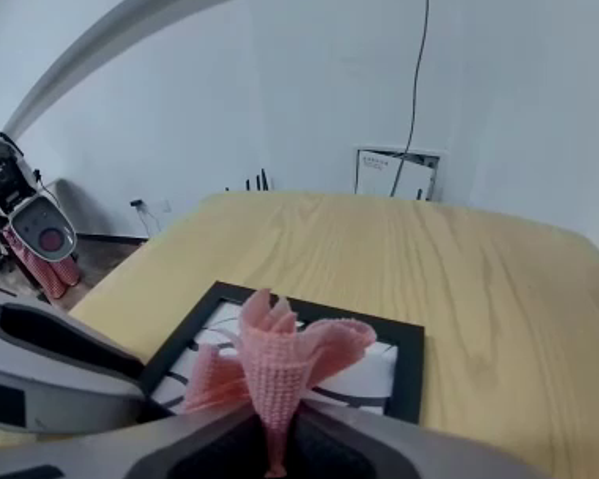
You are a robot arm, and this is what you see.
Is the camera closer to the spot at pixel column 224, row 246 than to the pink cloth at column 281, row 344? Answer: Nope
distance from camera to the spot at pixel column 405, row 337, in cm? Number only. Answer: 12.8
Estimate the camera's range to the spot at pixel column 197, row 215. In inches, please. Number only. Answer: 12.9
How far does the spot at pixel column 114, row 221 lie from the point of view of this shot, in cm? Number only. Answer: 166.0
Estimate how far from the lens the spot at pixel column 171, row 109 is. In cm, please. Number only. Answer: 107.7
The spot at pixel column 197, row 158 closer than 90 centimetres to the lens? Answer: Nope
